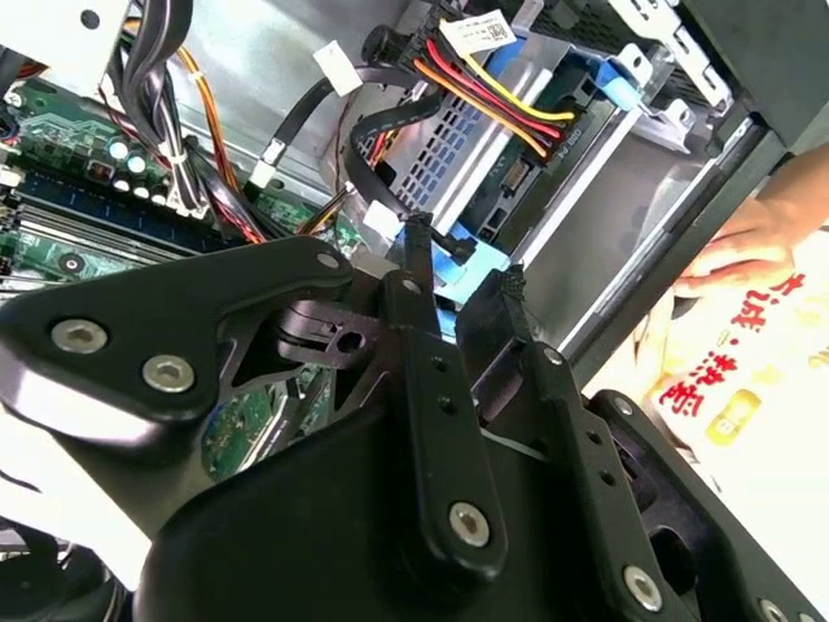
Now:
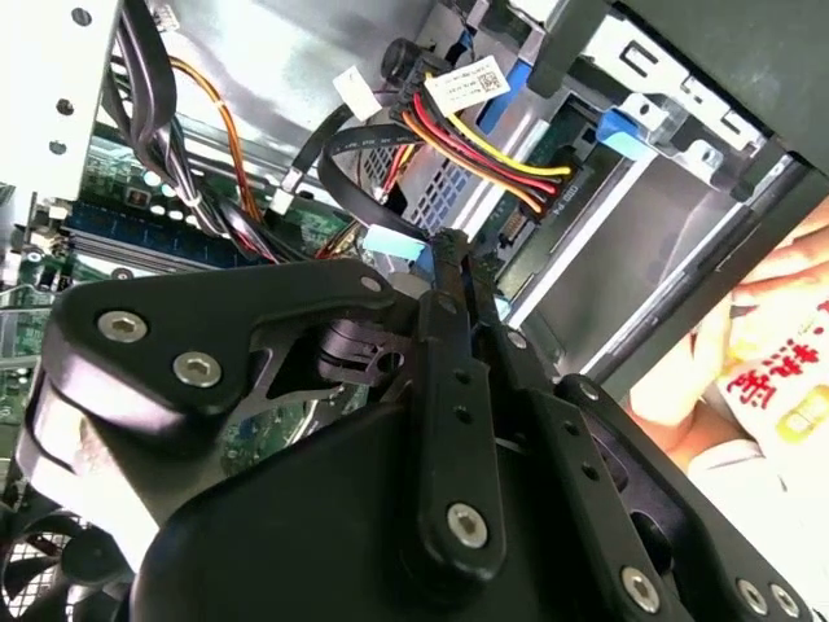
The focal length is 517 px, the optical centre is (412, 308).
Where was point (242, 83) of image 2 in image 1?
[219, 61]
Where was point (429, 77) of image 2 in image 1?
[443, 22]
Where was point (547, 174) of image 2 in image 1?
[552, 119]
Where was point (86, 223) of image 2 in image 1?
[40, 191]
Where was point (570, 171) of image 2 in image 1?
[574, 116]
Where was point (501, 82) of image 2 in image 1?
[508, 33]
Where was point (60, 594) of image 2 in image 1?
out of view
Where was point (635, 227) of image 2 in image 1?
[606, 203]
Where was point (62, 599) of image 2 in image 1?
out of view
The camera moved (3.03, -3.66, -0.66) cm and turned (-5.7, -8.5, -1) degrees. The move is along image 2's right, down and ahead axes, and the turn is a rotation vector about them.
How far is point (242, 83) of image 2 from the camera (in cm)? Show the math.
In image 1: (219, 61)
Lens distortion: small
Without the rotation = (219, 61) rotated by (5.7, 8.5, 1) degrees = (299, 4)
Disparity in y = 4 − 83 = -79 px
Pixels from centre = 4 − 308 = -304 px
Depth = (focal length × move down − pixels from centre × move ahead) / disparity = (517 × (-3.66) − (-304) × (-0.66)) / (-79) = (-1892.22 − 200.64) / (-79) = -2092.86 / (-79) = 26.5 cm
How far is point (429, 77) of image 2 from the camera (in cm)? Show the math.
In image 1: (443, 22)
Lens distortion: small
Without the rotation = (443, 22) rotated by (5.7, 8.5, 1) degrees = (532, -55)
Disparity in y = -55 − 77 = -132 px
Pixels from centre = -55 − 308 = -363 px
Depth = (focal length × move down − pixels from centre × move ahead) / disparity = (517 × (-3.66) − (-363) × (-0.66)) / (-132) = (-1892.22 − 239.58) / (-132) = -2131.8 / (-132) = 16.2 cm
